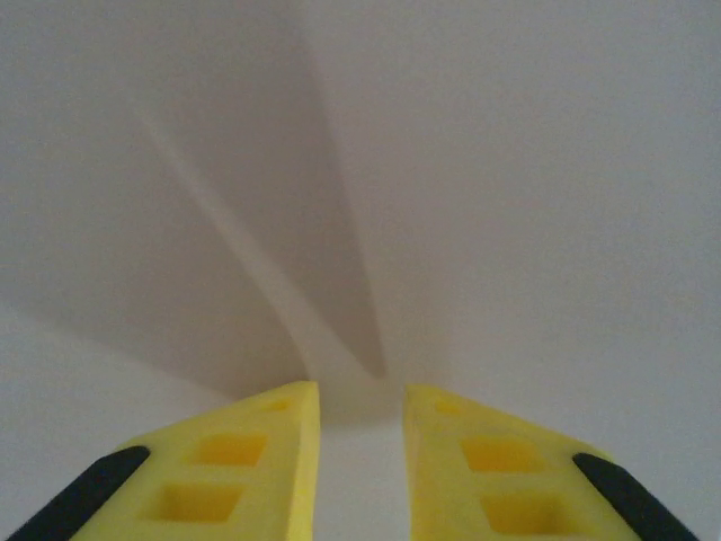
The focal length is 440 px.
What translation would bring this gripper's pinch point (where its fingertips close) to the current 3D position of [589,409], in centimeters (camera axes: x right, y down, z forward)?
(5.4, 0.4, 0.9)

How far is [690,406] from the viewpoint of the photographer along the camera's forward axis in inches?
4.28

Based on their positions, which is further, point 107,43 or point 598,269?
point 598,269

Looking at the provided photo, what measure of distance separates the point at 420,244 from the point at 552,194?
0.03 metres

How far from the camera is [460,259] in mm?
87

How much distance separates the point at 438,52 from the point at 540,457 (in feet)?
0.22

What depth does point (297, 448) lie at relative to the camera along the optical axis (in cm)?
6.9

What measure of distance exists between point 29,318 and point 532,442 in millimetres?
90

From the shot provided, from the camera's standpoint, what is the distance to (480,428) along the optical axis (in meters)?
0.07

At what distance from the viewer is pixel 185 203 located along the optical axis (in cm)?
7.9

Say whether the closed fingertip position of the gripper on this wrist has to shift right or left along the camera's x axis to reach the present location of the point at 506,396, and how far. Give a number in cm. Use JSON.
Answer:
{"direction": "right", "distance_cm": 3.2}

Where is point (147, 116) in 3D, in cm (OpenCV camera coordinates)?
(-3.6, -2.6, 7.4)

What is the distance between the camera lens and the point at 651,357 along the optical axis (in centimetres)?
10.2

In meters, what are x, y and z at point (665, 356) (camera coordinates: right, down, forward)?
(0.072, 0.021, 0.103)

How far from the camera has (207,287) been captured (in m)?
0.08

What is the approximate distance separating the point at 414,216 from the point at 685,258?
0.204 ft

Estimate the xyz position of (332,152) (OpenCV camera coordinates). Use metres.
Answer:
(-0.005, -0.021, 0.080)

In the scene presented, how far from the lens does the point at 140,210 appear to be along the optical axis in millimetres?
78

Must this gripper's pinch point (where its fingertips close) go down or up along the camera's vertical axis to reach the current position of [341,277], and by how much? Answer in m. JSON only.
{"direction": "up", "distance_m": 0.028}

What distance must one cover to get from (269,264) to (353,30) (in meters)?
0.04

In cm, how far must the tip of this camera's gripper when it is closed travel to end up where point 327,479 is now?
2.1

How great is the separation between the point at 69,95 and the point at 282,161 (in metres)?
0.04

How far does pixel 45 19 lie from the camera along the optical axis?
0.07 meters
